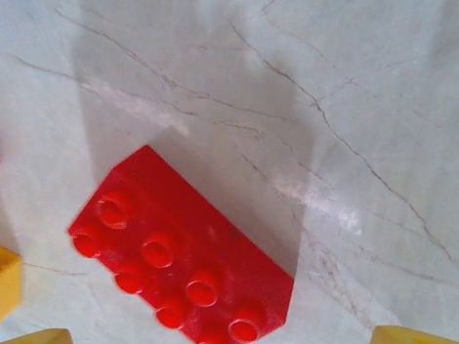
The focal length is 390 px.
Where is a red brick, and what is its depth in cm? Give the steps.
Pixel: (180, 270)
Edges: (99, 185), (263, 336)
Size in pixels = sqrt((263 - 99)^2 + (336 - 185)^2) = 223 px
Physical size ≈ 6.1 cm
Distance from the camera = focal length * physical size / size in pixels = 390 * 6.1 / 223 = 10.7 cm
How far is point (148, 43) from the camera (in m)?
0.101
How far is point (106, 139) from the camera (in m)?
0.118
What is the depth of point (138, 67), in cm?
10.5
